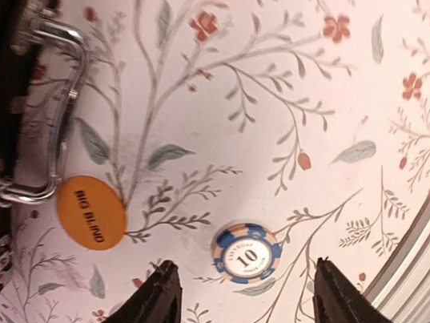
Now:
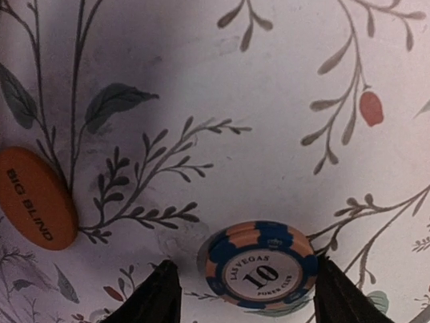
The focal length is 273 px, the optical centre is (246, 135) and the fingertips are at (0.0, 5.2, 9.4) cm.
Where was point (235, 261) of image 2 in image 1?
[233, 247]
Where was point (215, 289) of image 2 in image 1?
[218, 268]
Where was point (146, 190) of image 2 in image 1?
[180, 205]
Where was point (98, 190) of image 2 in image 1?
[147, 205]
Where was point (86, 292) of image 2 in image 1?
[114, 286]
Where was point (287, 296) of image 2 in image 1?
[261, 273]
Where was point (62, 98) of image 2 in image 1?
[132, 148]
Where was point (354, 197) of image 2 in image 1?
[297, 209]
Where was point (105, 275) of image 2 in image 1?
[136, 268]
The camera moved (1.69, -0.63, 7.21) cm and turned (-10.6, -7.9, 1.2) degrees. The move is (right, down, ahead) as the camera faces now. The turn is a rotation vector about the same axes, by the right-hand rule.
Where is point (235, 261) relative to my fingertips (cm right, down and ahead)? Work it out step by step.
In image 1: (233, 247)
Lens distortion: large, but it mostly cancels out here
Corrected for the turn = (233, 247) rotated by (10.6, 7.9, -1.2) degrees = (272, 192)
Shift in y = 192 − 261 = -69 px
Pixels from centre = 192 − 135 = 57 px
Depth = (focal length × move down − pixels from centre × move ahead) / shift = (273 × (-0.63) − 57 × 7.21) / (-69) = (-171.99 − 410.97) / (-69) = -582.96 / (-69) = 8.4 cm
Right of the camera ≈ -0.4 cm
Down from the camera ≈ 4.2 cm
Offset = (right, down, depth) − fingertips = (-0.4, 4.2, 8.4) − (0.0, 5.2, 9.4) = (-0.4, -1.0, -1.0) cm
Between the fingers? maybe
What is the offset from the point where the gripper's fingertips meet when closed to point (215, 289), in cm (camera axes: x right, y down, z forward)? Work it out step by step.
In image 1: (218, 268)
Lens distortion: large, but it mostly cancels out here
Corrected for the turn = (218, 268) rotated by (10.6, 7.9, -1.2) degrees = (259, 210)
Shift in y = 210 − 289 = -79 px
Pixels from centre = 210 − 135 = 75 px
Depth = (focal length × move down − pixels from centre × move ahead) / shift = (273 × (-0.63) − 75 × 7.21) / (-79) = (-171.99 − 540.75) / (-79) = -712.74 / (-79) = 9.0 cm
Right of the camera ≈ -1.2 cm
Down from the camera ≈ 5.7 cm
Offset = (right, down, depth) − fingertips = (-1.2, 5.7, 9.0) − (0.0, 5.2, 9.4) = (-1.2, 0.5, -0.4) cm
Between the fingers? yes
